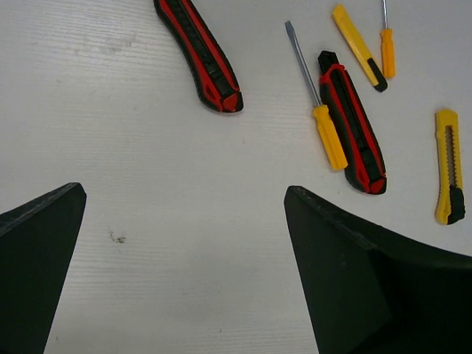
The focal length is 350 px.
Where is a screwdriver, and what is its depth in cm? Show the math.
Position in the image: (332, 144)
Endpoints: (288, 22), (341, 169)
Size in pixels = √((341 - 288)² + (169 - 22)²) = 156 px
Real size ≈ 15.8 cm
Depth = focal length · real size / size in pixels = 350 · 15.8 / 156 = 35.4 cm
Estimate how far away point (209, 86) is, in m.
0.329
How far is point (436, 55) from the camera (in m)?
0.374
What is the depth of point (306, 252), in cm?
12.3
